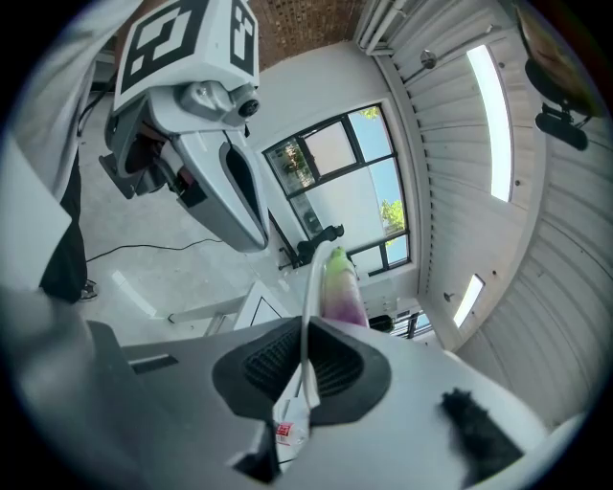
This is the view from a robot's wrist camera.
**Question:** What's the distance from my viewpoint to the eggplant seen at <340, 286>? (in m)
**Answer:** 0.132 m.

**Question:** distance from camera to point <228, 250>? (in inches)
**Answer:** 55.9 in.

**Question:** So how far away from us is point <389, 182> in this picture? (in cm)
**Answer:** 229.2 cm.

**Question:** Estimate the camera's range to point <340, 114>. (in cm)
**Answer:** 175.7 cm.

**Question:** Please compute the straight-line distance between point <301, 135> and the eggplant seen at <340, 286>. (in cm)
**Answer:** 258.3 cm.

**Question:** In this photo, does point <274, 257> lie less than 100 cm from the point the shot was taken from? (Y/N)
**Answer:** N.

